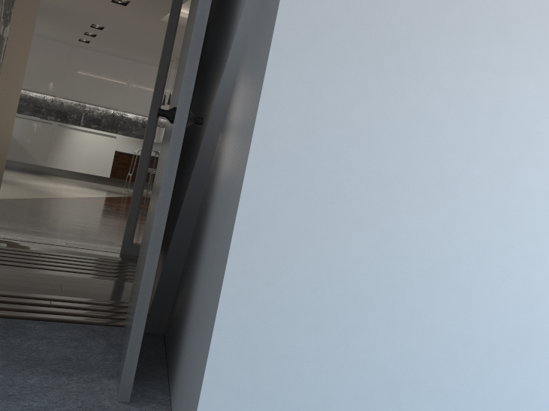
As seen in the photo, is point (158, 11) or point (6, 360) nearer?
point (6, 360)

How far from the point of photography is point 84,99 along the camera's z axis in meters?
13.1

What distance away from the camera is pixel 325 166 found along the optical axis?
1.73 metres

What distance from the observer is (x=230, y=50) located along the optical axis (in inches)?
89.5

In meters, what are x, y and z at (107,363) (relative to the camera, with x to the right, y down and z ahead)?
(-0.63, 0.60, 2.64)

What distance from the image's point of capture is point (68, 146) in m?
12.8

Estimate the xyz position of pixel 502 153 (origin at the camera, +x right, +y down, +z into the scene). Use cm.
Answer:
(65, -15, 183)

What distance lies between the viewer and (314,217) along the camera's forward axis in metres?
1.73

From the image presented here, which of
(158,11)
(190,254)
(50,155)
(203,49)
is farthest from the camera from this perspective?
(50,155)

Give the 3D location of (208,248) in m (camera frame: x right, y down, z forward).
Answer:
(-0.21, 0.14, 2.14)

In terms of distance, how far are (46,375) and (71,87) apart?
1143 cm

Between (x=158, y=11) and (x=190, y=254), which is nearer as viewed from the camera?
(x=190, y=254)

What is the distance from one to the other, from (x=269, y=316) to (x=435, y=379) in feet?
1.71

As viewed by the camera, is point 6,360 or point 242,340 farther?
point 6,360

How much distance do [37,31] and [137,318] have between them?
36.4 ft

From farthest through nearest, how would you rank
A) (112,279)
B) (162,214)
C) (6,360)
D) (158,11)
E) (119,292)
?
1. (158,11)
2. (112,279)
3. (119,292)
4. (6,360)
5. (162,214)

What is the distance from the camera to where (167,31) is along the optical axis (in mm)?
5205

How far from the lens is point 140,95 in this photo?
13.5m

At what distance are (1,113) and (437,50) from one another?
18.8ft

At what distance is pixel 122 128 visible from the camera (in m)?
13.8

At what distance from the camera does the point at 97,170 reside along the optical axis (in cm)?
1304

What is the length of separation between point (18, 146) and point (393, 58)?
1187cm

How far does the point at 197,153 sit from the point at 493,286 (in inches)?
48.2
